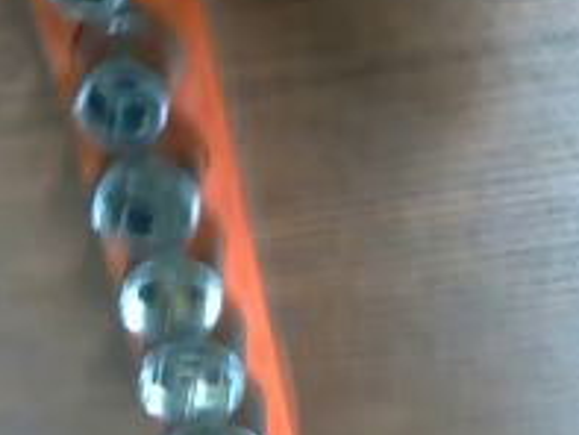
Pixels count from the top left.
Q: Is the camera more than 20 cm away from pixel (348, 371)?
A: no
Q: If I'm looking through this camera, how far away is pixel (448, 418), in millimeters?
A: From the viewpoint of this photo, pixel (448, 418) is 148 mm away.
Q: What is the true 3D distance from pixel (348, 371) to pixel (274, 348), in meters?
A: Pixel (274, 348) lies at a distance from pixel (348, 371) of about 0.012 m.
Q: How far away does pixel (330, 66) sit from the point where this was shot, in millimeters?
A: The z-distance from the camera to pixel (330, 66) is 110 mm.
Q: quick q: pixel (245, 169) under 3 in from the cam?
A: no
